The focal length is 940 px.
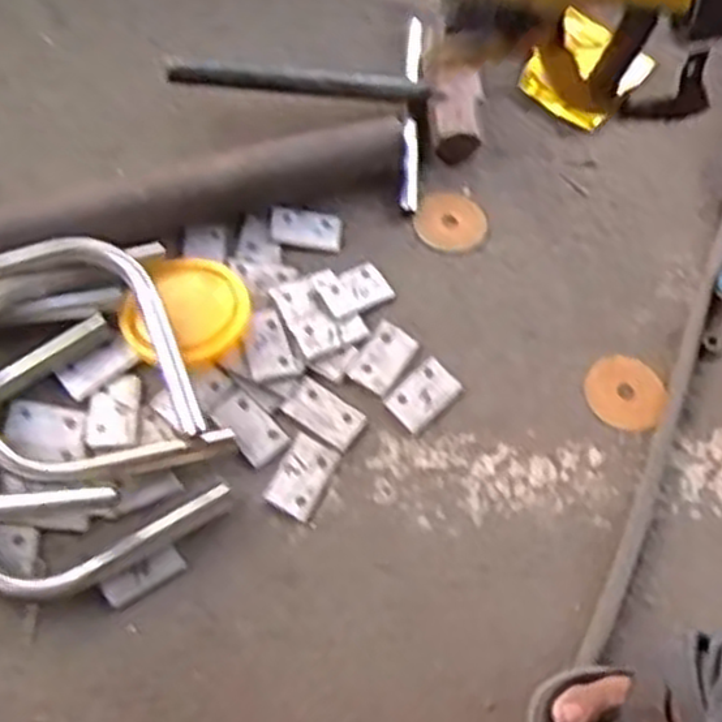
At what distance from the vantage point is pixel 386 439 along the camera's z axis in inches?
33.45

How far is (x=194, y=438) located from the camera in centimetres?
80.0

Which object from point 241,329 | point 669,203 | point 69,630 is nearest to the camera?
point 69,630

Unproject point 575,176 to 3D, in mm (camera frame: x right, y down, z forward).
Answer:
(231, -200, 1028)

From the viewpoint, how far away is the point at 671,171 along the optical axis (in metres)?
1.029

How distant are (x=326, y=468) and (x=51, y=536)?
9.36 inches

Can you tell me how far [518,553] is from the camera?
0.824 meters

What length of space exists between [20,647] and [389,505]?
323 mm

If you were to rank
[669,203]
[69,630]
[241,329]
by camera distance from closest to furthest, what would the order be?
1. [69,630]
2. [241,329]
3. [669,203]

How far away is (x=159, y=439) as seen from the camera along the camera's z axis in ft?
2.649

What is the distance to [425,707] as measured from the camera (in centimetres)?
76.7

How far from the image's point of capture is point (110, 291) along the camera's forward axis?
2.777ft

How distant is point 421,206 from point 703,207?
298mm

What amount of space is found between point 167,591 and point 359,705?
0.179 m

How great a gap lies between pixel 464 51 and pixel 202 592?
0.501 metres

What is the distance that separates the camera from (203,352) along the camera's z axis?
830mm

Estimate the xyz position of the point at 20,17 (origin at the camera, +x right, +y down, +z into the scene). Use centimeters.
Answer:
(-38.5, -38.8, 103.9)

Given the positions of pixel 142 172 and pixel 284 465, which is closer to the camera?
pixel 284 465

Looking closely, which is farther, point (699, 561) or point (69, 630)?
point (699, 561)

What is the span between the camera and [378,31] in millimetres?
1056

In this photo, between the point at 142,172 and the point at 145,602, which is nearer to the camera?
the point at 145,602

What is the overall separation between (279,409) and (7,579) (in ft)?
0.875

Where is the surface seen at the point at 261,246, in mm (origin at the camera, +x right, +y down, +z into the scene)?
(-98, -112, 919)
